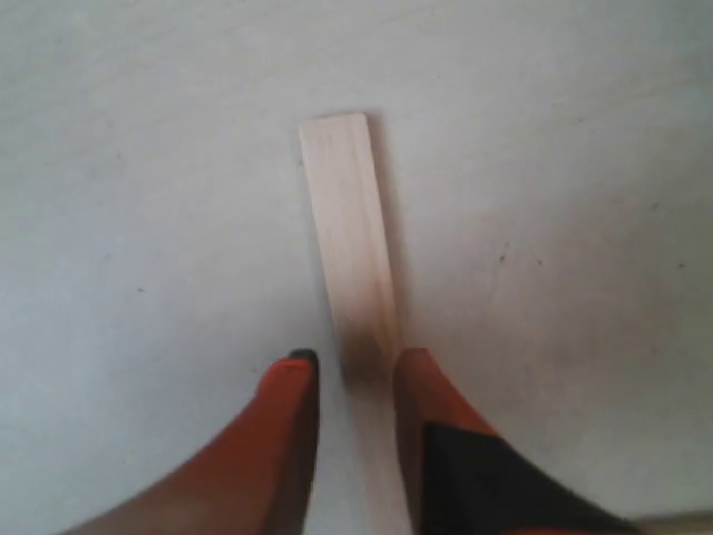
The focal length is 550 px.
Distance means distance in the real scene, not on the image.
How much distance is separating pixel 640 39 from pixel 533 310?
83mm

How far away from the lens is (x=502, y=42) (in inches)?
5.99

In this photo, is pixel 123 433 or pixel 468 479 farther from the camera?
pixel 123 433

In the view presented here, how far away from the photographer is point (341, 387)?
0.482ft

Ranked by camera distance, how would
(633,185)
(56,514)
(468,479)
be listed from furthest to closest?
(633,185)
(56,514)
(468,479)

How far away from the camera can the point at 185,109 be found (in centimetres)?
14.0

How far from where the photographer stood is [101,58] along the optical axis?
13.8cm

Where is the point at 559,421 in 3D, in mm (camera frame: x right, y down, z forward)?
(58, 51, 156)

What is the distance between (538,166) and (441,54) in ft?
0.135

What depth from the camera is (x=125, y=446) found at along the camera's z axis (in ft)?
0.459

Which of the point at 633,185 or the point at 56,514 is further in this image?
the point at 633,185

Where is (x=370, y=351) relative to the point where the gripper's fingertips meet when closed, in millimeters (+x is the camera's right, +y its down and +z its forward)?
(3, -3, 27)

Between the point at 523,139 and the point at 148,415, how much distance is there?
12.3 centimetres

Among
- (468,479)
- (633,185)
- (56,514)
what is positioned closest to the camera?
(468,479)

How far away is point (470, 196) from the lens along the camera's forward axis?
0.496 feet

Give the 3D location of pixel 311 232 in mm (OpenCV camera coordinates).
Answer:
(-11, -3, 145)

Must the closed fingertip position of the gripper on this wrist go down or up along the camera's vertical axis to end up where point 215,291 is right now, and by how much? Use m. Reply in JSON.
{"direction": "up", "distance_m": 0.019}

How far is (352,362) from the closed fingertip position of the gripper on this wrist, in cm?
2.7

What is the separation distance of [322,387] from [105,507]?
8.7cm

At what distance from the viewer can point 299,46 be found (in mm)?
144

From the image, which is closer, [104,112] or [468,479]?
[468,479]

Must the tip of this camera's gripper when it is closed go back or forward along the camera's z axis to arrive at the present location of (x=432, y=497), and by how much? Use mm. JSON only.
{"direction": "back", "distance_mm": 23}

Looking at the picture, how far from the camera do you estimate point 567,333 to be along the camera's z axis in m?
0.156

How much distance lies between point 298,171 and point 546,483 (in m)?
0.098

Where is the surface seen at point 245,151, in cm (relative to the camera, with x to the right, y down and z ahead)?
(-2.8, -2.4, 14.3)

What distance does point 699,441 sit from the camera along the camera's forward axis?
0.531ft
